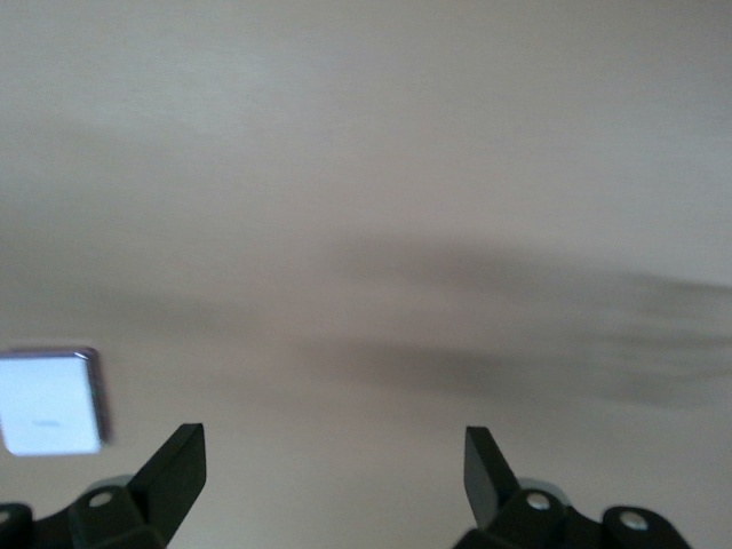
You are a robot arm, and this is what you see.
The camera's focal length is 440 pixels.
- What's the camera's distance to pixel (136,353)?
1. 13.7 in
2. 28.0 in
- 1
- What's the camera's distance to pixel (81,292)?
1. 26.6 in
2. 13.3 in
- 2
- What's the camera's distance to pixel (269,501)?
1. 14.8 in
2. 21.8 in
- 1
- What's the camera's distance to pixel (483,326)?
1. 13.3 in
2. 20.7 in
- 1
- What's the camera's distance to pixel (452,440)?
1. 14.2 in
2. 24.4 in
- 1
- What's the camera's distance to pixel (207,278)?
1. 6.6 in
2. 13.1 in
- 2
